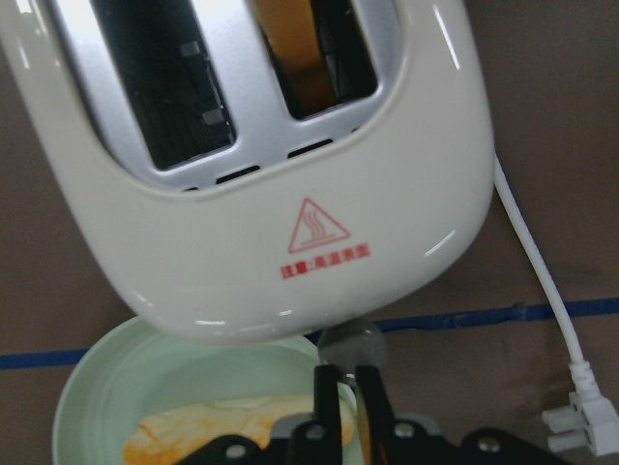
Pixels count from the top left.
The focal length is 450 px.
The lateral and vertical move bringing the gripper in line with the silver knob at pixel 347,341 is 0.0 cm right and 2.2 cm up.
